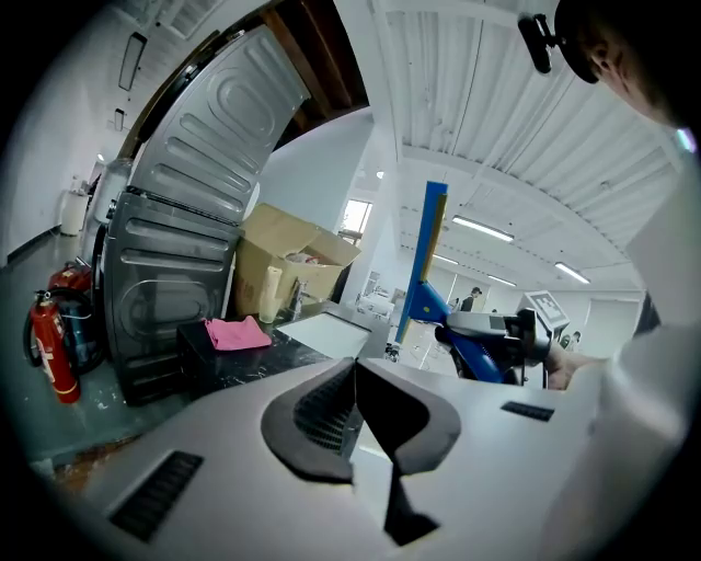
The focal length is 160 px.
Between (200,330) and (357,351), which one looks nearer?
(200,330)

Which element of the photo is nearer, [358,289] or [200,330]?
[200,330]

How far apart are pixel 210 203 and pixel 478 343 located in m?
0.829

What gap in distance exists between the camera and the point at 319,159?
143.7cm

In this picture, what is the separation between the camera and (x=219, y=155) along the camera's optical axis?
0.420 meters

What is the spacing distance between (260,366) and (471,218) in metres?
3.833

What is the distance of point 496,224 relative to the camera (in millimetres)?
2471

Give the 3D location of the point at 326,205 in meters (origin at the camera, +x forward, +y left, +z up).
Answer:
(1.396, 0.207, 0.659)

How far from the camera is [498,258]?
11.397ft

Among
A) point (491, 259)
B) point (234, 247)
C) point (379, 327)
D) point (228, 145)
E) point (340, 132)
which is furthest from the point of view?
point (491, 259)

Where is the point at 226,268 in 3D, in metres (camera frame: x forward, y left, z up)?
(0.644, 0.559, 0.046)

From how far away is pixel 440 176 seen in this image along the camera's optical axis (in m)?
2.064

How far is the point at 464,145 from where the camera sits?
135.0cm

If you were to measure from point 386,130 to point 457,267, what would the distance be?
12.898 ft

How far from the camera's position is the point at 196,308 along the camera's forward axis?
1.791 ft

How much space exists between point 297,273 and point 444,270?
14.639ft

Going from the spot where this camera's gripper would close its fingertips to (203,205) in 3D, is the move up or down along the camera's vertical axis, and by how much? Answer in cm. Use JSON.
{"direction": "up", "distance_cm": 32.1}

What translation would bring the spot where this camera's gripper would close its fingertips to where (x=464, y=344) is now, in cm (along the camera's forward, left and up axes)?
(6.8, -13.8, -3.0)

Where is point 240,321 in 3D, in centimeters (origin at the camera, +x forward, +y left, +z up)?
(47.1, 35.5, -13.8)

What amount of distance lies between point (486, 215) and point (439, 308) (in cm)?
344.0

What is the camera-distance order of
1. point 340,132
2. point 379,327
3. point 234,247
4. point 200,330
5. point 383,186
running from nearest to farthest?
1. point 200,330
2. point 234,247
3. point 379,327
4. point 340,132
5. point 383,186

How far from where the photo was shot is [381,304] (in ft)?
7.276

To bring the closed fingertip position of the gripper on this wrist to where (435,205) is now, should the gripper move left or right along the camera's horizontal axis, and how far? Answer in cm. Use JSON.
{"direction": "right", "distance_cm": 7.2}

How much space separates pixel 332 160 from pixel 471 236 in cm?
367.4

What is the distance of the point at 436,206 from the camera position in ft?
0.451

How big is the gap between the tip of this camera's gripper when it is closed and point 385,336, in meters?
0.776

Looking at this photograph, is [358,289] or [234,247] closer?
[234,247]
